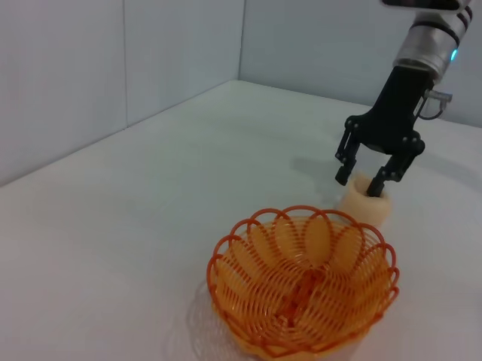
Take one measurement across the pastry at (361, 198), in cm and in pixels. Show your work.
True size ≈ 4.6 cm
Opposite edges: (346, 190), (389, 213)
Size in pixels = √((389 − 346)² + (213 − 190)²) = 49 px
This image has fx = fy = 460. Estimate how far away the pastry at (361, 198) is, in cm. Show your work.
Depth = focal length × true size / size in pixels = 460 × 4.6 / 49 = 43.2 cm
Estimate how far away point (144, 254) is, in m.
0.39
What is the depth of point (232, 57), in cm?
90.3
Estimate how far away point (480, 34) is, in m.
0.76
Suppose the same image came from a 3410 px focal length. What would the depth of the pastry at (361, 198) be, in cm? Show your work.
Depth = focal length × true size / size in pixels = 3410 × 4.6 / 49 = 320.1 cm
